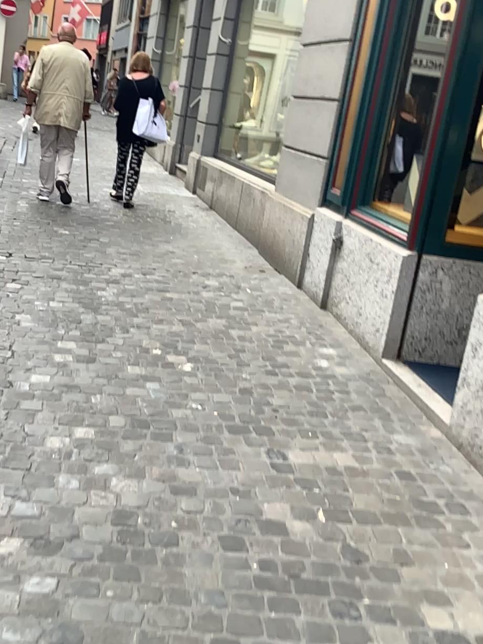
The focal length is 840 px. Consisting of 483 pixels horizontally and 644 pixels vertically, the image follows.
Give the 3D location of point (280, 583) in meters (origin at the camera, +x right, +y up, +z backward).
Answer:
(0.11, -0.75, -2.47)

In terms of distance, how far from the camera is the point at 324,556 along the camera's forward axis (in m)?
2.65

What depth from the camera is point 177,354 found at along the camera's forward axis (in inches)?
169

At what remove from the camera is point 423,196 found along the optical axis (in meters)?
4.56

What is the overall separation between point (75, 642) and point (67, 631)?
45 mm

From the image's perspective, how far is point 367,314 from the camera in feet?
16.6

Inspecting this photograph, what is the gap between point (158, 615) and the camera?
7.32 ft

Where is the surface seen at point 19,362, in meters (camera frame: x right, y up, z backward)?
(-1.02, -0.19, -3.84)

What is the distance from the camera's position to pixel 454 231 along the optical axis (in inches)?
173

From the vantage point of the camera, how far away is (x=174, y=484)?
9.63ft

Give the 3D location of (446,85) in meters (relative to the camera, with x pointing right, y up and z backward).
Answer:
(1.06, 1.23, -4.34)

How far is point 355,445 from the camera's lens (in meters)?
3.52

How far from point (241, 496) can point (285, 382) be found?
49.6 inches

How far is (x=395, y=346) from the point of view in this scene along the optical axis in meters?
4.58
